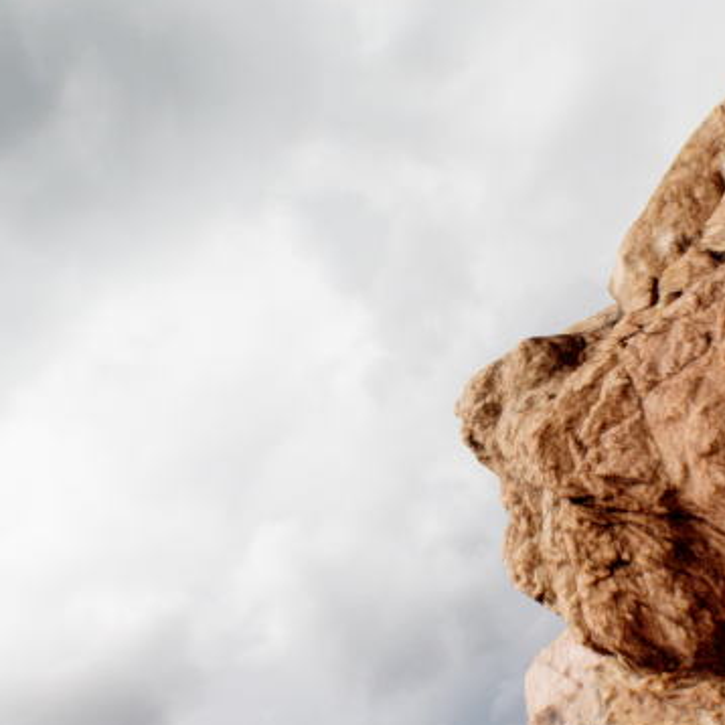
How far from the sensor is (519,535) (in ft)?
108

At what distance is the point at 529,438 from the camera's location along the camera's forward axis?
90.3 ft

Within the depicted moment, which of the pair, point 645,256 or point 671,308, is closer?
point 671,308

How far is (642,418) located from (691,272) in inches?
452

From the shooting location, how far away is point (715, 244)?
27.5m

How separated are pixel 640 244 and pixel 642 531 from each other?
17.9 meters

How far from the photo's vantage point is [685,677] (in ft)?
203

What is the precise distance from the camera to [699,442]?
22.1 meters

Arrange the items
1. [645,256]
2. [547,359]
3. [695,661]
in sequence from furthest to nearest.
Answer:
[547,359] → [645,256] → [695,661]

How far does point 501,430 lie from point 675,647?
1621cm

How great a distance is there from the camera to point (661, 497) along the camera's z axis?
23.6m

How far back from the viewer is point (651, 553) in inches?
959

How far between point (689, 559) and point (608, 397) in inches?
264

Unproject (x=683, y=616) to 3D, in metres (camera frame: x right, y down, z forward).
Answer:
(12.42, 9.49, 23.82)

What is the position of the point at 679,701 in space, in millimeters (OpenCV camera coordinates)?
(32596, 33646, 63461)

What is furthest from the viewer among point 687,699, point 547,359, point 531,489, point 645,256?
point 687,699

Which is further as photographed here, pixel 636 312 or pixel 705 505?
pixel 636 312

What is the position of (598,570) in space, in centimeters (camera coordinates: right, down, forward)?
(1002, 839, 2596)

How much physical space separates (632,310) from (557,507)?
37.4 ft

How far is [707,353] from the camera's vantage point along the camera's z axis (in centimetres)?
2323

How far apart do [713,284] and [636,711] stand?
215 feet

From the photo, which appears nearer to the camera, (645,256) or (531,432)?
(531,432)

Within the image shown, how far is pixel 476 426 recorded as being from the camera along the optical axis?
41.1 meters
